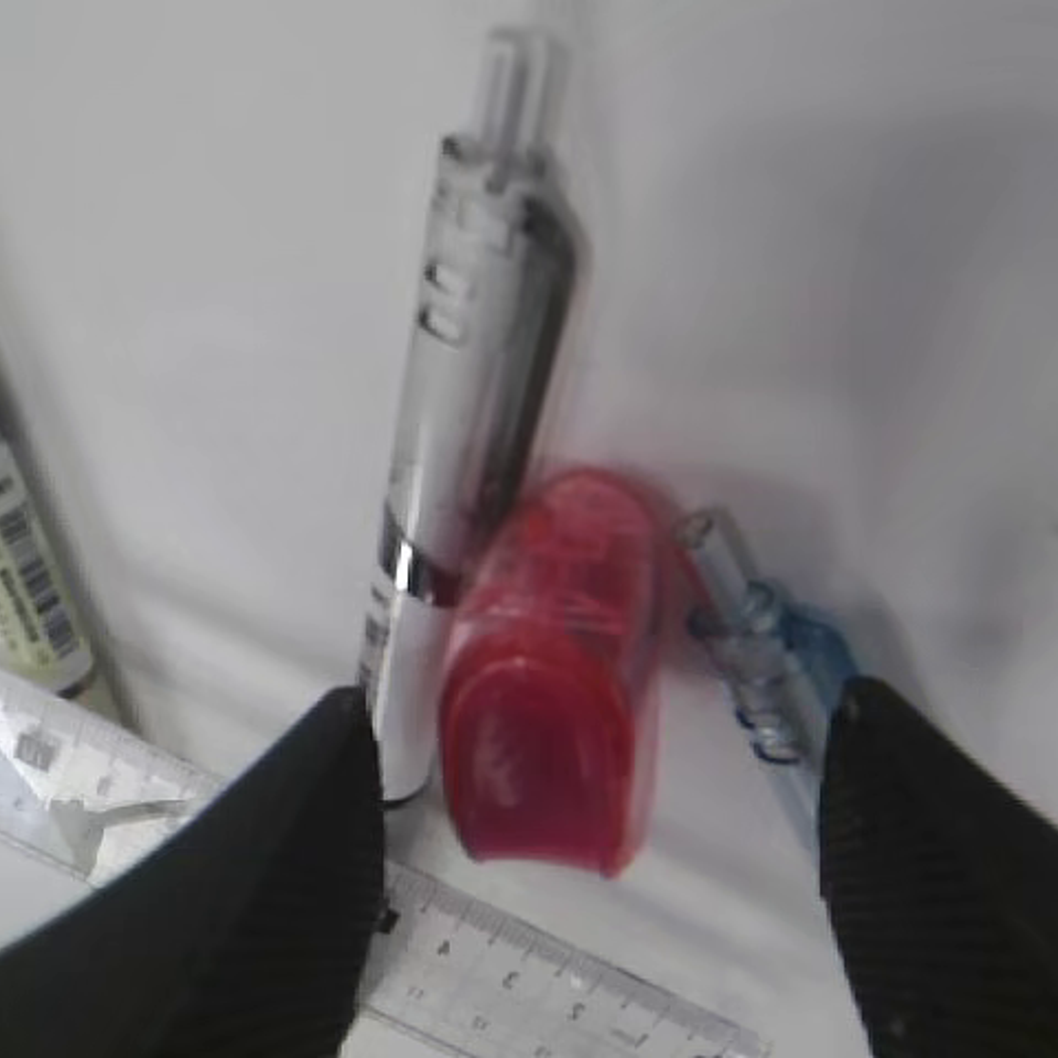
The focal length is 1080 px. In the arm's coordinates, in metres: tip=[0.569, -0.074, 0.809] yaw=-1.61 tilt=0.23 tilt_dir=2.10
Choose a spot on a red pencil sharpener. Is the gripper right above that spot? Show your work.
Red pencil sharpener: pixel (549, 673)
Going straight down, the gripper lands at: (593, 714)
Error right in the picture ≈ -0.002 m
Error up in the picture ≈ 0.019 m
Picture right, in the arm's axes = (cos(yaw), sin(yaw)) = (cos(-1.61), sin(-1.61)) = (-0.039, -0.999)
Picture up, in the arm's axes = (-sin(yaw), cos(yaw)) = (0.999, -0.039)
Move = error right × picture right + error up × picture up = -0.002 × (-0.039, -0.999) + 0.019 × (0.999, -0.039) = (0.019, 0.001) m
Target = tip + move = (0.569, -0.074) + (0.019, 0.001) = (0.588, -0.073) m
Length of the move = √(0.019² + 0.001²) = 0.019 m
Lined up (within 0.02 m)? 0.019 < 0.02, so yes
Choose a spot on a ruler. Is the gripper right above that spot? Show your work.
Ruler: pixel (446, 968)
Going straight down, the gripper lands at: (593, 714)
Error right in the picture ≈ -0.020 m
Error up in the picture ≈ -0.050 m
Picture right, in the arm's axes = (cos(yaw), sin(yaw)) = (cos(-1.61), sin(-1.61)) = (-0.039, -0.999)
Picture up, in the arm's axes = (-sin(yaw), cos(yaw)) = (0.999, -0.039)
Move = error right × picture right + error up × picture up = -0.020 × (-0.039, -0.999) + (-0.050) × (0.999, -0.039) = (-0.049, 0.022) m
Target = tip + move = (0.569, -0.074) + (-0.049, 0.022) = (0.520, -0.052) m
Length of the move = √((-0.049)² + 0.022²) = 0.054 m
Lined up (within 0.02 m)? 0.054 ≥ 0.02, so no
